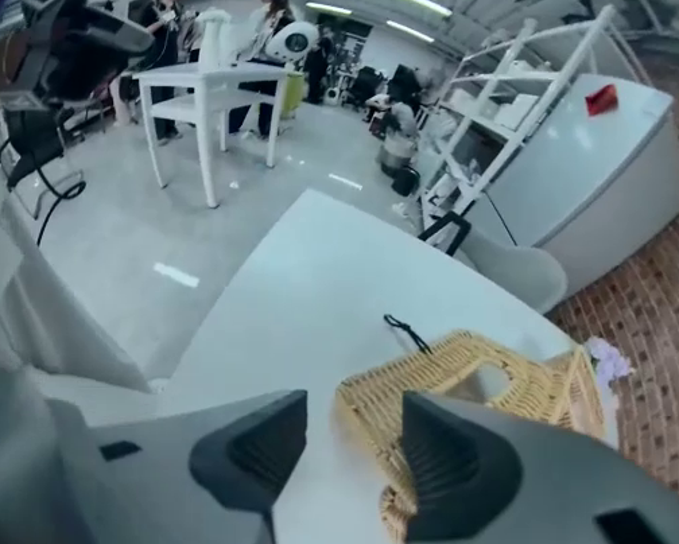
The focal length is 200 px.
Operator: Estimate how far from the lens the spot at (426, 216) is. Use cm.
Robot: 163.0
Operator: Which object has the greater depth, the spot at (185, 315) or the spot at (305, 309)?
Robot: spot at (185, 315)
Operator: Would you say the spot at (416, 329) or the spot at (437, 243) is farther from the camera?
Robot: spot at (437, 243)
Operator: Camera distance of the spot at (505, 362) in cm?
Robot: 14.5
